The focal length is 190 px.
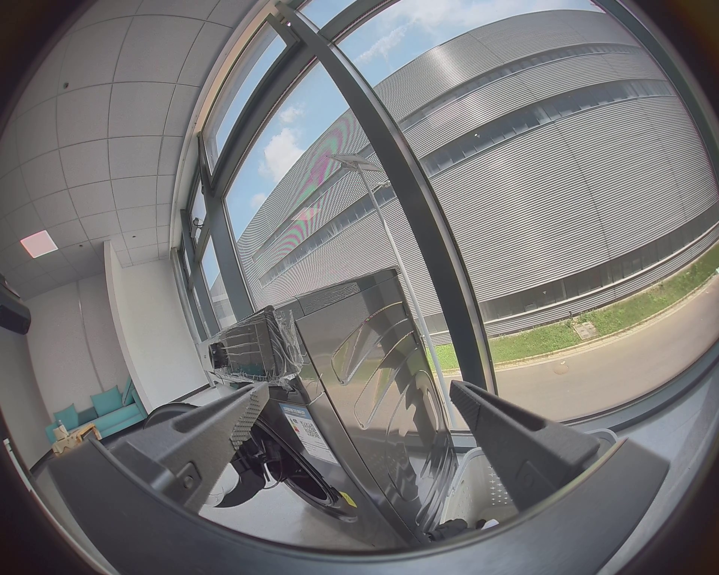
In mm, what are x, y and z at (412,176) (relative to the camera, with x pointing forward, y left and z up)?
(442, -134, 278)

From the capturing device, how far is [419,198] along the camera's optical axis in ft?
1.467

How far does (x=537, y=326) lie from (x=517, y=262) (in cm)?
20.6

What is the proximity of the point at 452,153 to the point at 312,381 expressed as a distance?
2.133ft

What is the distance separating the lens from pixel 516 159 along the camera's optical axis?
385 mm

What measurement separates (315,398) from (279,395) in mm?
49

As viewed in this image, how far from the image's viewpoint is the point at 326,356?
0.799 feet

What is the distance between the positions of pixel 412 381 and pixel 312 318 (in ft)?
0.929

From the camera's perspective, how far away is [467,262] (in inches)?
20.58

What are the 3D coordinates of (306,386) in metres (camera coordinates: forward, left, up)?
(0.211, 0.063, -0.119)

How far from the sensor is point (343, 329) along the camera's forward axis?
0.279 metres

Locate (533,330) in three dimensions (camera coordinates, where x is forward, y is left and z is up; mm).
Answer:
(459, -525, -135)

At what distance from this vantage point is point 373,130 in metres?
0.464

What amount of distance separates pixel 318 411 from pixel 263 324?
0.409 feet

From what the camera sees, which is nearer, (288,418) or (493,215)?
(288,418)

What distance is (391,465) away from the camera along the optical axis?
0.291 metres

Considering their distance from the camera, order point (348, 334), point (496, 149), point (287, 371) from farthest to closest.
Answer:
point (496, 149)
point (348, 334)
point (287, 371)

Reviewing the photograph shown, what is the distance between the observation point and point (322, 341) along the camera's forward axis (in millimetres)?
245

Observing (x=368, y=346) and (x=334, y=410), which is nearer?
(x=334, y=410)

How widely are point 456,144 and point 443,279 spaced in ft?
1.327

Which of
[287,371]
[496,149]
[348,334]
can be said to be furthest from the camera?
[496,149]

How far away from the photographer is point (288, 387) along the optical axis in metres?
0.207

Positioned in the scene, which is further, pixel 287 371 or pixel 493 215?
pixel 493 215
